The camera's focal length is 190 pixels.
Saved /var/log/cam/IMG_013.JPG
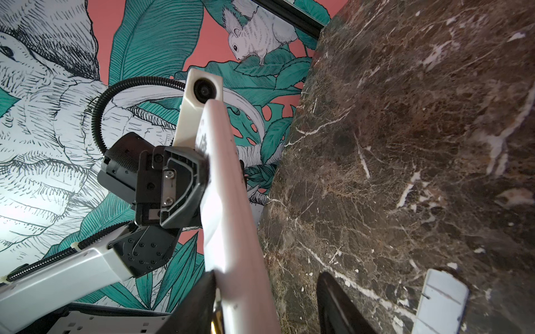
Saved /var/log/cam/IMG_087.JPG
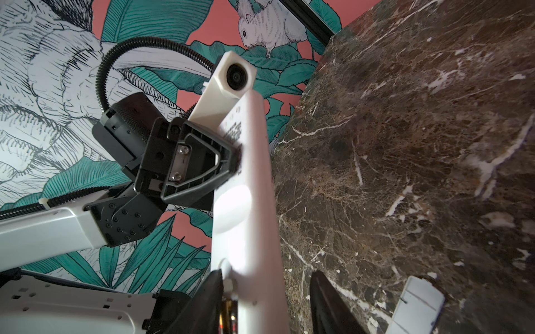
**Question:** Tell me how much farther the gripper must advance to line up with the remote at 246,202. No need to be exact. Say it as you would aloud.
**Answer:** Two centimetres

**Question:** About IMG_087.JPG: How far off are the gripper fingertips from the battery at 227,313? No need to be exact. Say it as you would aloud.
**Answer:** Two centimetres

